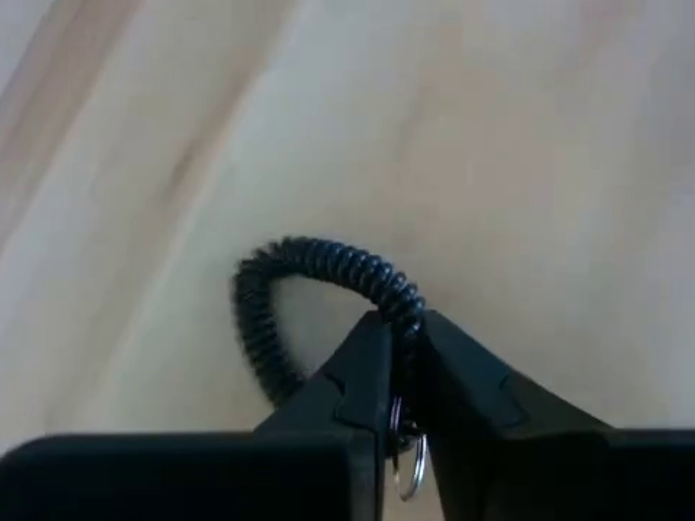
How far away does point (x=89, y=135) sit from the point where this was shot?
A) 2.9 in
B) 5.3 in
Answer: B) 5.3 in
How far does the camera sit from point (x=569, y=168)?
A) 8.1 in
B) 1.5 in
C) 2.6 in
D) 4.6 in
Answer: D) 4.6 in
How much distance lies between point (x=280, y=93) and point (x=278, y=112), point to point in inches?
Answer: 0.2 in
